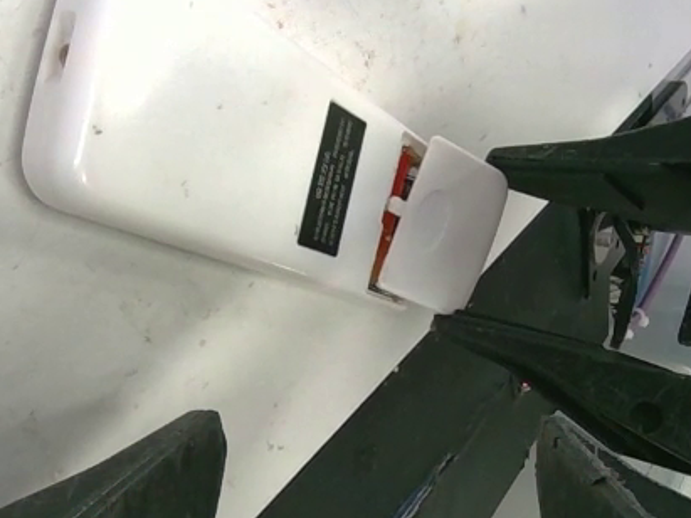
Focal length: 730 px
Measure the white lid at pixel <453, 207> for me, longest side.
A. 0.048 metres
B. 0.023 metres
A. 0.048 metres
